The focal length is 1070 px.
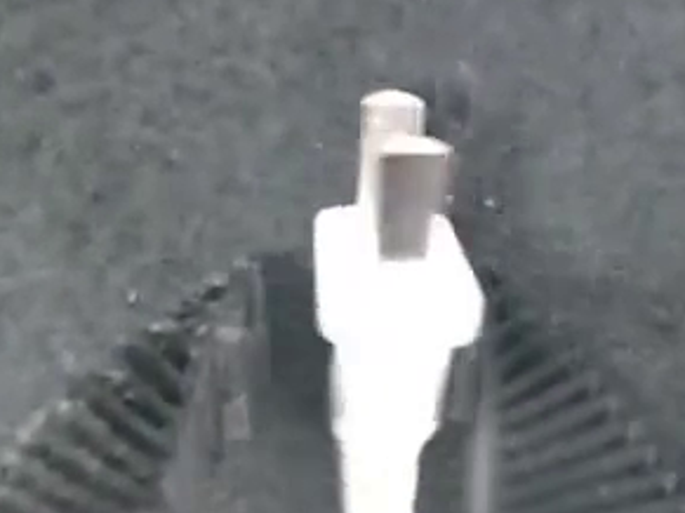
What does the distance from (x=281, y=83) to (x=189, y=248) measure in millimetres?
22

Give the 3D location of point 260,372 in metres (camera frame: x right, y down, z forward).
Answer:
(-0.009, 0.013, 0.123)

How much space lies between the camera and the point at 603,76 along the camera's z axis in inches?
4.44

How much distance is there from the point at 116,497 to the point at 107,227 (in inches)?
1.43

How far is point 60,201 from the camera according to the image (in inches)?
4.68

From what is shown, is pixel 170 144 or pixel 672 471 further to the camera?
pixel 170 144

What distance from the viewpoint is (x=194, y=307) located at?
11.9cm

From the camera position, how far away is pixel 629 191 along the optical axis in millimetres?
119

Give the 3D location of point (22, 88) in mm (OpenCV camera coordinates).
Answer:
(-34, -18, 113)

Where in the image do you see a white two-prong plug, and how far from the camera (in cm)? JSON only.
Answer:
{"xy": [396, 283], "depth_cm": 10.6}

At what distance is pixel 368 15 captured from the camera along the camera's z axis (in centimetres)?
11.0

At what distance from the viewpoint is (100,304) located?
0.409ft

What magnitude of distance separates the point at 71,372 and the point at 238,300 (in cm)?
2.6

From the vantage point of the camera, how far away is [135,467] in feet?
0.32

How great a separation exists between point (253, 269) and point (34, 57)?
0.108ft

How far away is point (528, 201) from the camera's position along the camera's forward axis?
0.12 metres

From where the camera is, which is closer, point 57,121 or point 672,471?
point 672,471
